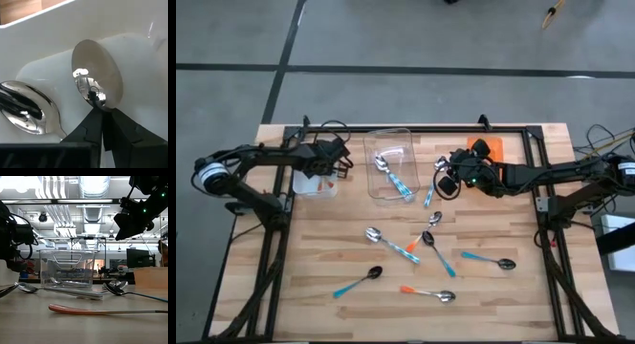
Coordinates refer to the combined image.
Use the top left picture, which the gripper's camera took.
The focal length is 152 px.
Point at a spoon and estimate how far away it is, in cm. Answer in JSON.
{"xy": [96, 74], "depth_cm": 9.3}
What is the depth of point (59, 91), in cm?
12.2
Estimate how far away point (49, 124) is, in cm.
11.0
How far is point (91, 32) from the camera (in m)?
0.121
